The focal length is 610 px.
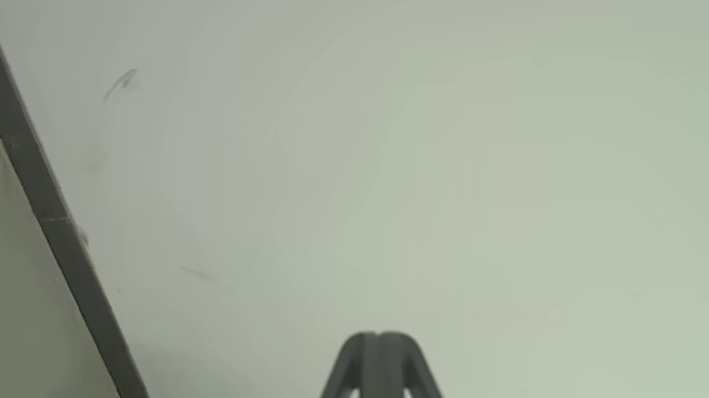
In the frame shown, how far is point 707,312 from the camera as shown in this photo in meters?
0.477

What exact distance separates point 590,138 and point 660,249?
0.354 feet

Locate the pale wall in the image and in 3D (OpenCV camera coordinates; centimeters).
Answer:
(652, 203), at (22.8, 0.2, 46.1)

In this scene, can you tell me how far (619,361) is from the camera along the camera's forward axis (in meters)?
0.510

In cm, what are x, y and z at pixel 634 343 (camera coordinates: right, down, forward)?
(24.1, 12.2, 50.0)

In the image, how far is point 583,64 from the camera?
444 mm

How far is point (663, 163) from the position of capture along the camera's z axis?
17.77 inches

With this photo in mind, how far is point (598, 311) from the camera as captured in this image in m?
0.497

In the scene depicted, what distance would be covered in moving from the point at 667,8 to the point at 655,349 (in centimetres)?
27.1

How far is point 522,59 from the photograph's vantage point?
45.4cm

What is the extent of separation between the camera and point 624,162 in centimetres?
45.7

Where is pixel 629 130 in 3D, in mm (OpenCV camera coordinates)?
(202, -51, 450)

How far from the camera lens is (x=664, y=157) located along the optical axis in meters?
0.450
